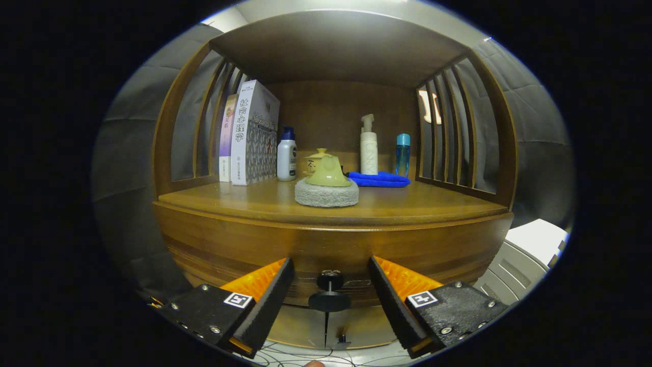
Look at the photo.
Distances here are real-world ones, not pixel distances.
range the point at (248, 157) to the point at (403, 256): 304 millimeters
the point at (397, 97)/the point at (429, 186) closer to camera: The point at (429, 186)
depth of the point at (277, 86): 431 millimeters
range to the point at (414, 290): 78 millimeters
